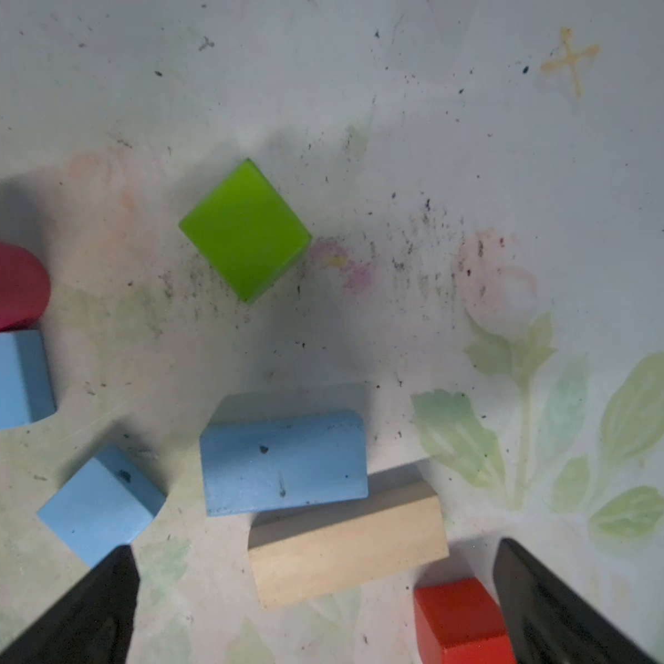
Question: How far forward is the blue brick at (283, 463), measured from the fingertips along where the gripper points?
1) 0.04 m
2) 0.07 m
Answer: 1

Question: The tan block at (346, 542): left or right of the hand?
1) right
2) left
Answer: 1

Question: Is the blue brick at (283, 463) within 0.03 m of the gripper's line of approach?
1) Yes
2) No
Answer: 1

Question: Still short of the tan block at (346, 542) after the jaws advance 0.049 m straight ahead?
1) Yes
2) No
Answer: 2

